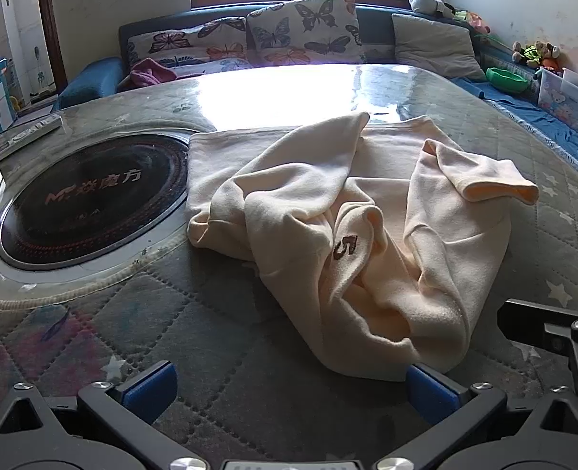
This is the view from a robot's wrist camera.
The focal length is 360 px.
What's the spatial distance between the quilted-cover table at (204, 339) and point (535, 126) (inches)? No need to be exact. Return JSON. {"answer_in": 70}
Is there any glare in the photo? Yes, bright light reflects off the far part of the tabletop.
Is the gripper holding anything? No, its fingers are open and empty.
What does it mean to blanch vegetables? Boil briefly, then cool in ice water
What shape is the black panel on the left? It is round, appearing as an oval from this angle.
